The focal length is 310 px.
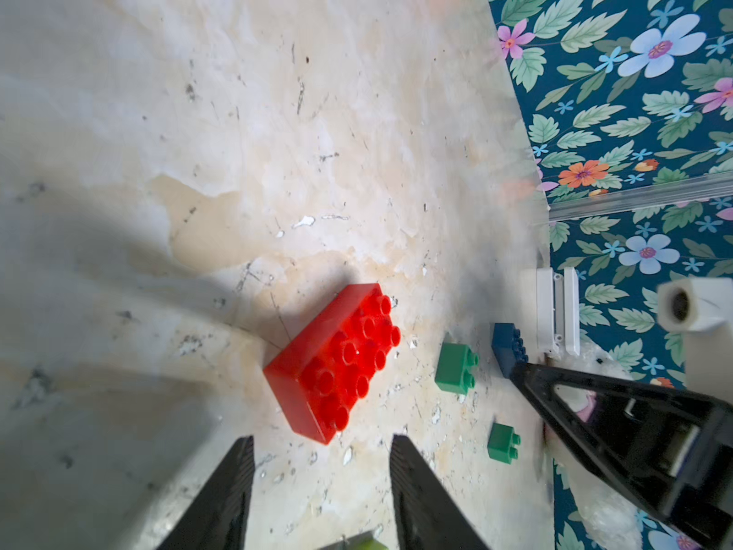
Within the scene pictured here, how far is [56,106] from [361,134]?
139mm

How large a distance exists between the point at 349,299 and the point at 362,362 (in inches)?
1.06

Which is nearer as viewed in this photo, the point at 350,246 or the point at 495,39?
the point at 350,246

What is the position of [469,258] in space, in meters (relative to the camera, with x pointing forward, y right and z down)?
(0.319, 0.098, -0.015)

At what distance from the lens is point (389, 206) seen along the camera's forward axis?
200 mm

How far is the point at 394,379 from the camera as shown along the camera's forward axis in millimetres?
192

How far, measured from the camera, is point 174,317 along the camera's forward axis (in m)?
0.089

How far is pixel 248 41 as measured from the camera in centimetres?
11.9

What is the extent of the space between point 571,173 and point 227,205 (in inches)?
34.29

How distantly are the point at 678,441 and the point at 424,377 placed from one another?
0.126 m

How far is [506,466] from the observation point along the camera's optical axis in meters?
0.383

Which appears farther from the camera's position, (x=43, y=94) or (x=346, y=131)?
(x=346, y=131)

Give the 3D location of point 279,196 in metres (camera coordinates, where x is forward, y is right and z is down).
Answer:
(0.127, -0.038, -0.031)

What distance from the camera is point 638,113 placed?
0.631 meters

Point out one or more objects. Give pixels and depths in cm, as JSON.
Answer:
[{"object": "red brick", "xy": [333, 362], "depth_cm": 11.8}, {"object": "blue brick", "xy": [507, 346], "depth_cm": 35.7}]

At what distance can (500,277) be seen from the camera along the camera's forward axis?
417mm

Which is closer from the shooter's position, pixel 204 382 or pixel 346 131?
pixel 204 382

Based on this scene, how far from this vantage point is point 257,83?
4.76 inches
